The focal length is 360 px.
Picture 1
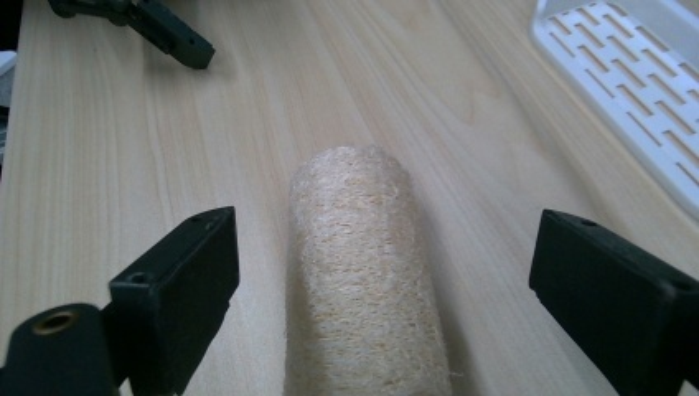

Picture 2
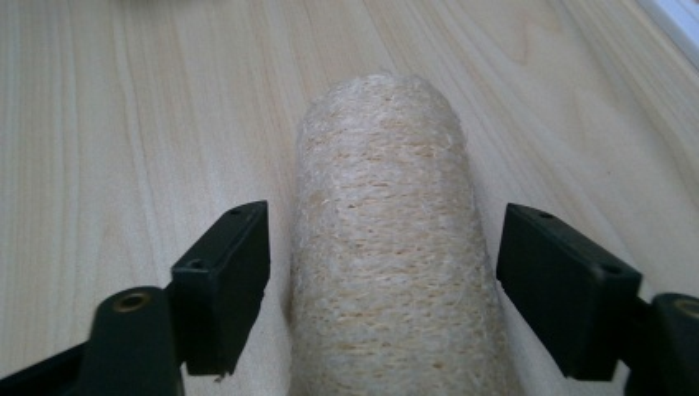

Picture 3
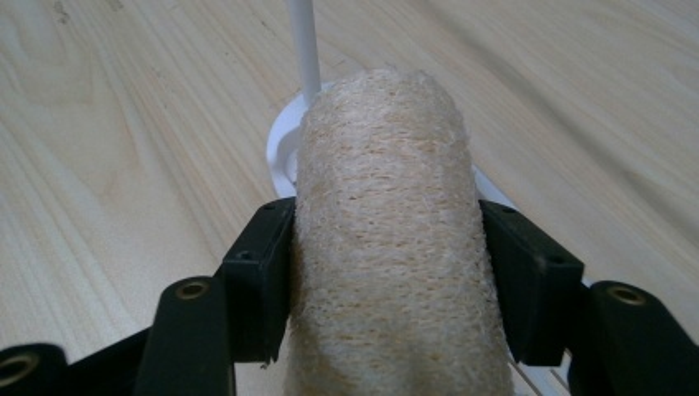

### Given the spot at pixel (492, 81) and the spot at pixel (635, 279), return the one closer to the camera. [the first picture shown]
The spot at pixel (635, 279) is nearer.

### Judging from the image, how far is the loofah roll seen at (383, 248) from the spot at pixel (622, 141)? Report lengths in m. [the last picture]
approx 0.16 metres

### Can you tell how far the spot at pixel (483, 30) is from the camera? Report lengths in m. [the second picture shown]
0.15 metres.

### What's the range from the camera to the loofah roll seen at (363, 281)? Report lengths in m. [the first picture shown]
Maybe 0.10 metres.

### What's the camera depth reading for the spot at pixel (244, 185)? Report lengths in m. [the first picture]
Estimated at 0.17 metres.

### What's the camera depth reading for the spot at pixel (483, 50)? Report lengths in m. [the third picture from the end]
The camera is 0.20 metres from the spot at pixel (483, 50).

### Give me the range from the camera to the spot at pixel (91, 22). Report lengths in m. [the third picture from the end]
Roughly 0.25 metres.

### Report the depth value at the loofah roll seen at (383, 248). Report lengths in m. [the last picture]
Approximately 0.06 metres.

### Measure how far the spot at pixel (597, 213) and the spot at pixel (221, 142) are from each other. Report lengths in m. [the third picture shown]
approx 0.16 metres

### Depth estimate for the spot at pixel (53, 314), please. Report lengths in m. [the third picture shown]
0.13 metres.

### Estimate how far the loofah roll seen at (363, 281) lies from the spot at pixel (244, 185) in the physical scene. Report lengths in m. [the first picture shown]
~0.10 metres

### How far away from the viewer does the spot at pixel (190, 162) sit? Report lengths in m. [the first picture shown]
I'd say 0.18 metres.

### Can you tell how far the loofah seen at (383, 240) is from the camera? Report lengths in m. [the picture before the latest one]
Roughly 0.07 metres.

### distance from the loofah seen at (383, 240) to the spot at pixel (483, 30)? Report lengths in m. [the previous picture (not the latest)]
Approximately 0.12 metres.

